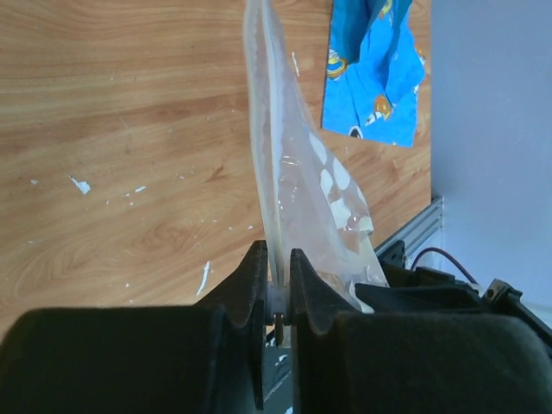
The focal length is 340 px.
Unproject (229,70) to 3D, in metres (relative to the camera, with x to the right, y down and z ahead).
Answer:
(-0.048, -0.130, 0.313)

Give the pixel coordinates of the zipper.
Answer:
(261, 129)

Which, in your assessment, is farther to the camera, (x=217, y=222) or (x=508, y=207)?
(x=508, y=207)

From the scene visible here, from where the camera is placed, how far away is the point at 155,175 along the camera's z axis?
27.7 centimetres

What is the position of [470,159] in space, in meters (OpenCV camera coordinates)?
(0.390, -0.103, 0.689)

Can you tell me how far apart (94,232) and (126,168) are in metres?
0.053

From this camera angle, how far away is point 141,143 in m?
0.264

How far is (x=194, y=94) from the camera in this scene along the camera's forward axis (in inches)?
11.46

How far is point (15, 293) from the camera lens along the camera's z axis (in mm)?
219

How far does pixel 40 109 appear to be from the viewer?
215mm

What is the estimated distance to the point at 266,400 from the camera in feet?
1.344

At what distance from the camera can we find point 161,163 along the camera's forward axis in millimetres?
279

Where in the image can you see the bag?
[302, 181]

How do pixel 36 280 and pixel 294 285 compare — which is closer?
pixel 294 285

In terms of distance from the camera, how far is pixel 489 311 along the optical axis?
0.218m

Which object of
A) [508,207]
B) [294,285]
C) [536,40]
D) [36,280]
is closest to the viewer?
[294,285]

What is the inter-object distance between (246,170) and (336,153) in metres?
0.157

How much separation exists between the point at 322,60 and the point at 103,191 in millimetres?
291

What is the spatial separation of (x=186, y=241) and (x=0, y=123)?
15.6cm
